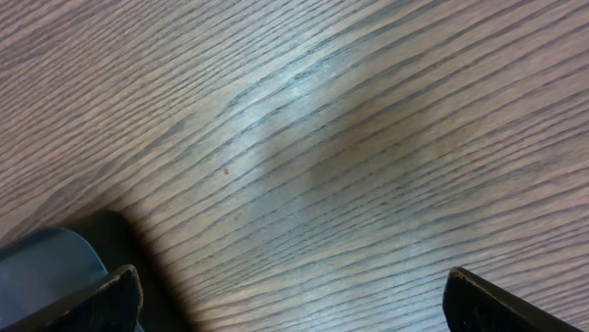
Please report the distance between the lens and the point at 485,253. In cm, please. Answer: Roughly 20.2 cm.
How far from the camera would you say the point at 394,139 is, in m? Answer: I'd say 0.192 m.
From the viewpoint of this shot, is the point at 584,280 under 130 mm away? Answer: no
